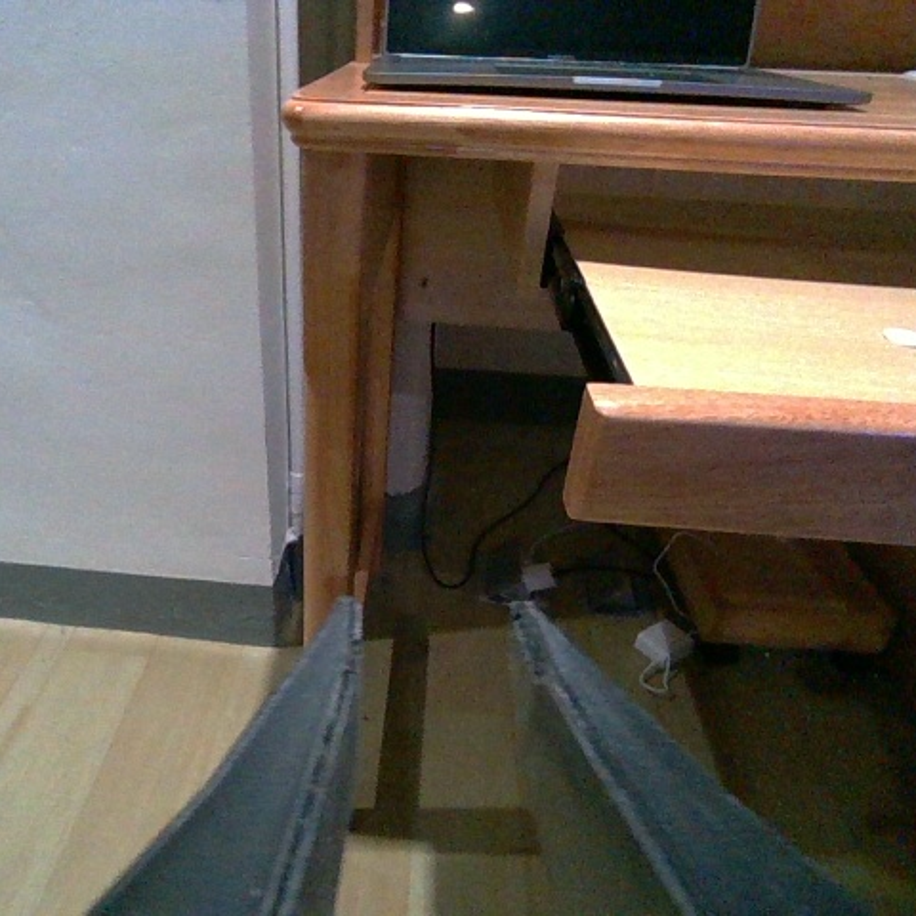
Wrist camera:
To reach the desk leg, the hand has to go left.
